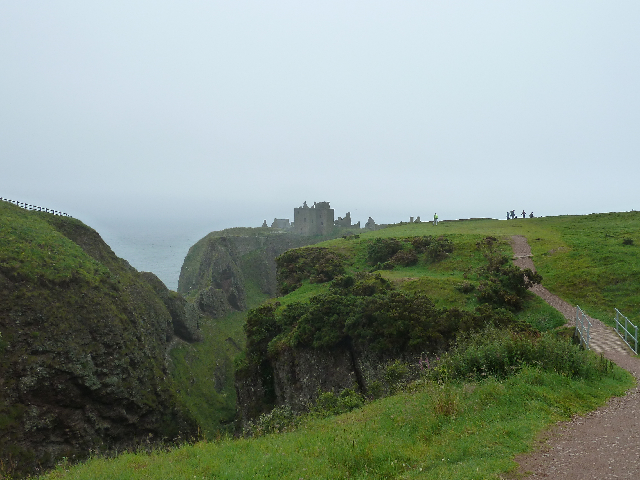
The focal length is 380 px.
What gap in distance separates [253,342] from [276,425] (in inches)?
613

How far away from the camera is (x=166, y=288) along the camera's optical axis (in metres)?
59.9

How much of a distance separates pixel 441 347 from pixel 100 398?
26.3 m

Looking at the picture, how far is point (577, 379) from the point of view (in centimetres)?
968

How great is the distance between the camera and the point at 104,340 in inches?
1224

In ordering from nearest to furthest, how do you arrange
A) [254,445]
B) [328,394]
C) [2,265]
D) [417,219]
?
1. [254,445]
2. [328,394]
3. [2,265]
4. [417,219]

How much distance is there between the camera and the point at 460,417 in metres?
7.81

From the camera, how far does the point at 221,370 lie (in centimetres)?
5771

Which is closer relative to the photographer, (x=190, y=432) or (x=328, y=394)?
(x=328, y=394)

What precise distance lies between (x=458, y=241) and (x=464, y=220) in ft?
80.5

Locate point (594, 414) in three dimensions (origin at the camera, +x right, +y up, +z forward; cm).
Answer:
(586, -372, 791)

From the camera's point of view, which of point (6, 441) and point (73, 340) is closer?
point (6, 441)

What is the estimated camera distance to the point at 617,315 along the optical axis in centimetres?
1821

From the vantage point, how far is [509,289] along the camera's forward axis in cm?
2289

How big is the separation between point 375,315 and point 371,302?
117 centimetres

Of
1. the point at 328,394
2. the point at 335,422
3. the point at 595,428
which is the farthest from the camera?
the point at 328,394

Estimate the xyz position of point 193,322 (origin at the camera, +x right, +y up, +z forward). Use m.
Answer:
(-20.52, -13.38, 61.59)

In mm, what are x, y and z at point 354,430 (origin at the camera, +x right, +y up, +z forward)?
(765, -4208, 8296)

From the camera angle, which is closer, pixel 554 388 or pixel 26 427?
pixel 554 388

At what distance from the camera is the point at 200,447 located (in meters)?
8.61

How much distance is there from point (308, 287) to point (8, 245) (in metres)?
24.7

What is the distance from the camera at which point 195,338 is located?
198ft

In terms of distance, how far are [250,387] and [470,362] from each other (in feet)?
66.1
